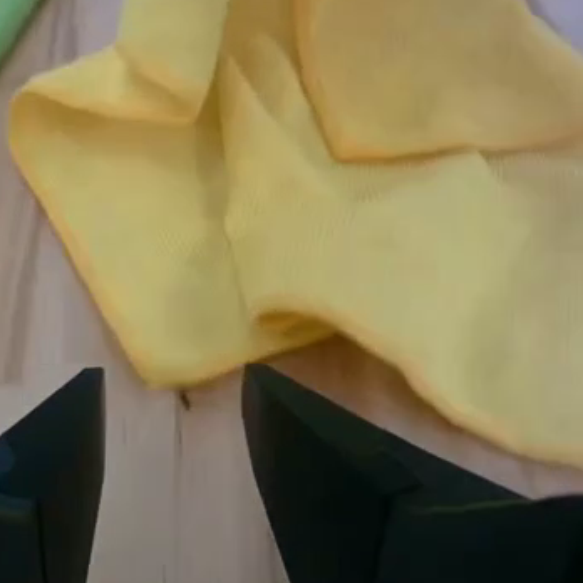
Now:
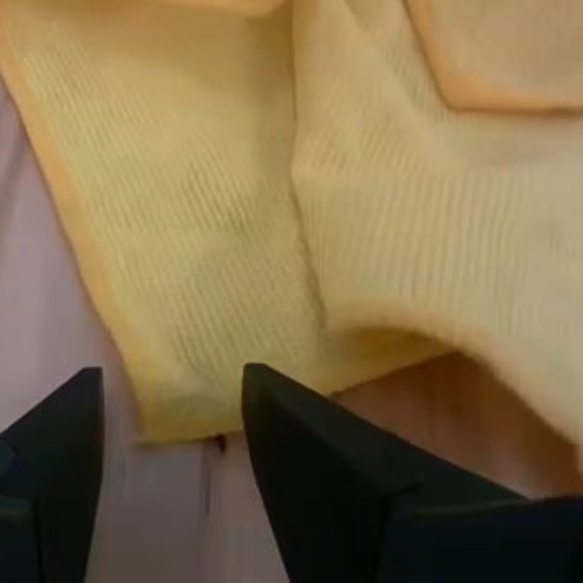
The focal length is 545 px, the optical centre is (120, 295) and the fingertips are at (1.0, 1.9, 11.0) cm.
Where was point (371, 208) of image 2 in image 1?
[278, 238]
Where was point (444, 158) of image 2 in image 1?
[331, 197]
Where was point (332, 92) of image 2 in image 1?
[248, 164]
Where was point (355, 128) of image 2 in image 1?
[265, 186]
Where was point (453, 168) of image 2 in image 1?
[338, 203]
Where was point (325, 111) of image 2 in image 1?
[244, 177]
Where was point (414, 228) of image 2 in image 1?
[307, 248]
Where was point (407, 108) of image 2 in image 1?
[304, 166]
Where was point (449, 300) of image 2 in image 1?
[329, 300]
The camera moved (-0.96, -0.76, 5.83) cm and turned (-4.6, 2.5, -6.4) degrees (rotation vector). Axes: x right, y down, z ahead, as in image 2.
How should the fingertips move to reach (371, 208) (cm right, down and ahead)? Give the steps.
Same point in image 1: (278, 238)
Lens distortion: small
Without the rotation = (278, 238) rotated by (4.6, -2.5, 6.4) degrees = (262, 211)
Disparity in x = 262 − 371 = -109 px
Pixels from centre = 262 − 120 = 142 px
Depth = (focal length × move right − pixels from centre × move ahead) ÷ disparity = (545 × (-0.96) − 142 × 5.83) ÷ (-109) = (-523.2 − 827.86) ÷ (-109) = -1351.06 ÷ (-109) = 12.4 cm
Right of the camera = (x − centre x) × depth ÷ focal length = (371 − 120) × 12.4 ÷ 545 = 5.7 cm
Down from the camera = (y − centre y) × depth ÷ focal length = (208 − 295) × 12.4 ÷ 545 = -2.0 cm
From the fingertips = (right, down, depth) − fingertips = (5.7, -2.0, 12.4) − (1.0, 1.9, 11.0) = (4.7, -3.9, 1.4) cm
Would closing now pinch that exact spot? no
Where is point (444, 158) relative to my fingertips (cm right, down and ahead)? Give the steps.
Same point in image 1: (331, 197)
Lens distortion: small
Without the rotation = (331, 197) rotated by (4.6, -2.5, 6.4) degrees = (319, 176)
Disparity in x = 319 − 444 = -125 px
Pixels from centre = 319 − 120 = 199 px
Depth = (focal length × move right − pixels from centre × move ahead) ÷ disparity = (545 × (-0.96) − 199 × 5.83) ÷ (-125) = (-523.2 − 1160.17) ÷ (-125) = -1683.37 ÷ (-125) = 13.5 cm
Right of the camera = (x − centre x) × depth ÷ focal length = (444 − 120) × 13.5 ÷ 545 = 8.0 cm
Down from the camera = (y − centre y) × depth ÷ focal length = (158 − 295) × 13.5 ÷ 545 = -3.4 cm
From the fingertips = (right, down, depth) − fingertips = (8.0, -3.4, 13.5) − (1.0, 1.9, 11.0) = (7.0, -5.3, 2.5) cm
Would closing now pinch that exact spot? no
